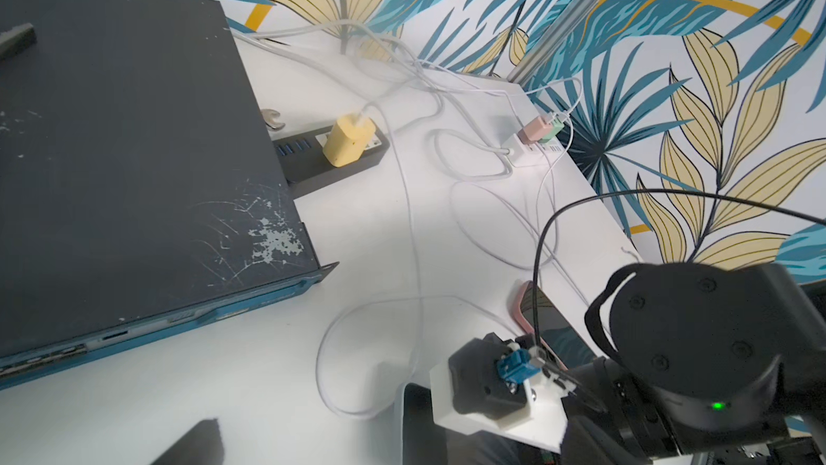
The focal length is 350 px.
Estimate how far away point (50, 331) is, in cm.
18.7
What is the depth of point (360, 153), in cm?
39.2
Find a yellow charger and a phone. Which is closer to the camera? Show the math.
Yellow charger: at (355, 130), depth ~ 35.4 cm
Phone: at (561, 335), depth ~ 46.2 cm
Comparison: 35.4 < 46.2
Answer: yellow charger
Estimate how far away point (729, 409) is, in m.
0.148
